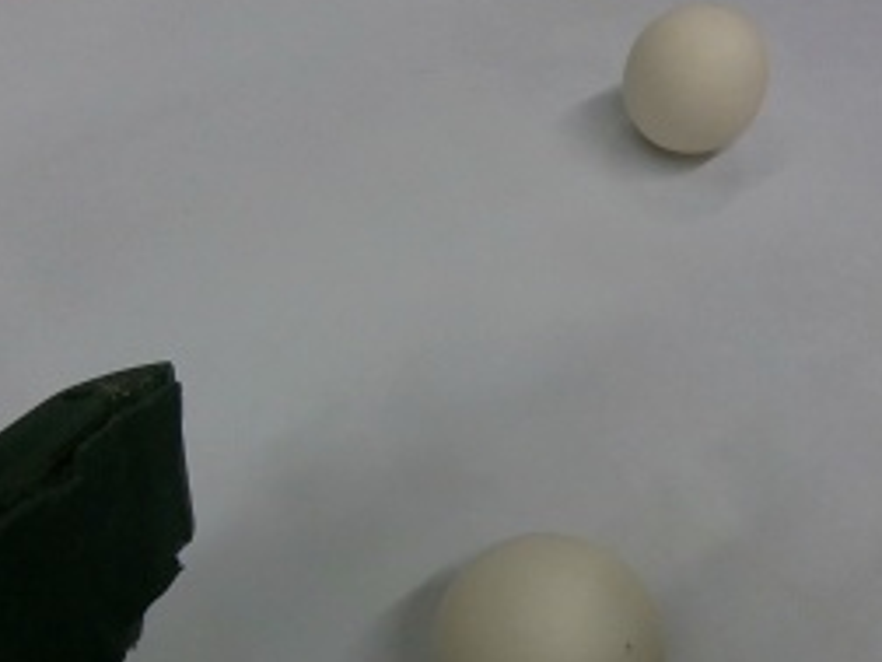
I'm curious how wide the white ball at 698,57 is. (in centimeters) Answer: roughly 3.9 cm
